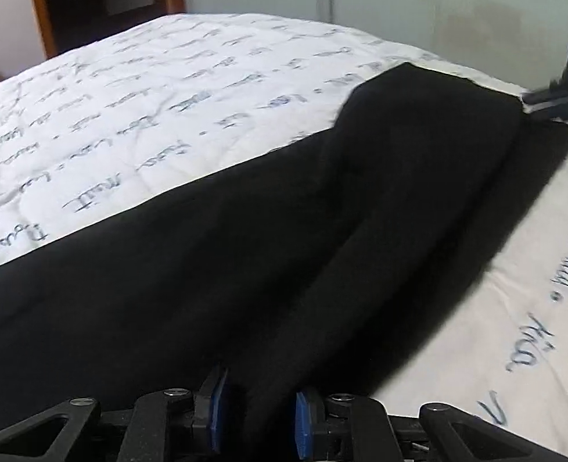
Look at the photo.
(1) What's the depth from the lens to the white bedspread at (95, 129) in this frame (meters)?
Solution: around 0.347m
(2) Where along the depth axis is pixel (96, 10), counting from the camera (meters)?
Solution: around 3.026m
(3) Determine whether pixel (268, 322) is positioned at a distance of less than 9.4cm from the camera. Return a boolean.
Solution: false
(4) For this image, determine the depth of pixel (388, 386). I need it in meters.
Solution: around 0.160m
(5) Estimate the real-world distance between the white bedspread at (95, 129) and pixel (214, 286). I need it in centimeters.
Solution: around 23.5cm
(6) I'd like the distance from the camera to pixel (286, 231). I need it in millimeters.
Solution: around 219mm
